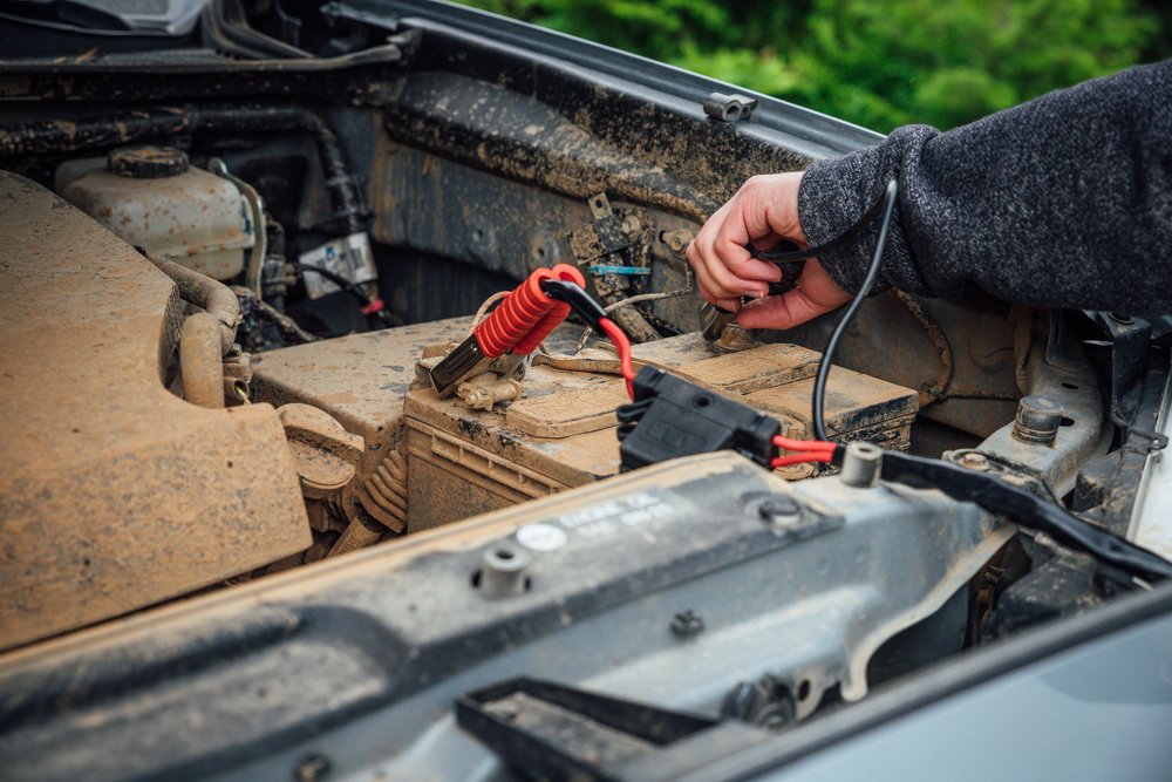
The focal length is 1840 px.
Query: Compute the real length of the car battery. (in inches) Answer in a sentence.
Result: Physically, the car battery is about 11.3 inches in length.
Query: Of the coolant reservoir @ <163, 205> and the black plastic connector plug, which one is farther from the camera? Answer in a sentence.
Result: Of the black plastic connector plug and the coolant reservoir @ <163, 205>, the one with the larger depth is the coolant reservoir.
